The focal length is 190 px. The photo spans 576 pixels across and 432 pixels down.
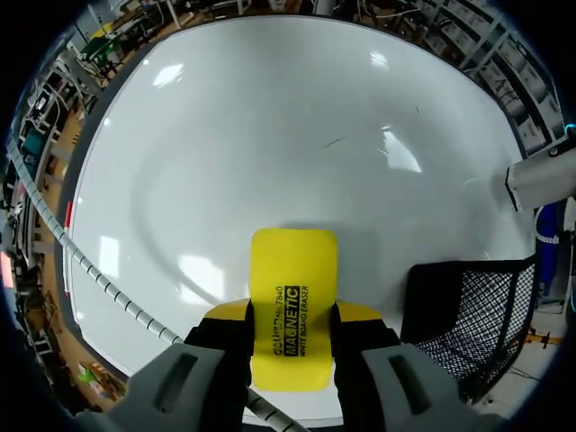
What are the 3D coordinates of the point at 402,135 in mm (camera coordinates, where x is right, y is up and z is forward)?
(108, 83, 150)

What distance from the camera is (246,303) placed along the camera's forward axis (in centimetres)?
8.8

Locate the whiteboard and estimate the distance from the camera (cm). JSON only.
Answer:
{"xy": [271, 134], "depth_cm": 14.5}

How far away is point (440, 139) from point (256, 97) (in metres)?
0.204

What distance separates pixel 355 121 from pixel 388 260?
12.4 centimetres

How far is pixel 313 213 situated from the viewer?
135 mm

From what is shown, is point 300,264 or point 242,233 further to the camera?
point 242,233

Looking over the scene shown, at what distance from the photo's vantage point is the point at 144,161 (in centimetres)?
13.9

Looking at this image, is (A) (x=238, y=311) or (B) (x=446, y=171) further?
(B) (x=446, y=171)

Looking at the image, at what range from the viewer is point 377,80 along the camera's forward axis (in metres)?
0.162

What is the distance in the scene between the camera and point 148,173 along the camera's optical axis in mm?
138

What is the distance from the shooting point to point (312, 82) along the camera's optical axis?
157 mm

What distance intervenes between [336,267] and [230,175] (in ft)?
0.333

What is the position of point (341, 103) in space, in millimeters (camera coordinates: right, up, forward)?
(47, 111, 153)

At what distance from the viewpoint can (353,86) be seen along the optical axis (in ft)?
0.518

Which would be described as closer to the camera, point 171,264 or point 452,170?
point 171,264

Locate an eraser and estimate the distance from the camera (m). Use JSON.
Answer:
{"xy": [293, 289], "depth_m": 0.092}

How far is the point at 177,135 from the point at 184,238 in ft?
0.328

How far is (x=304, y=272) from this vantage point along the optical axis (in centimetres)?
9.4
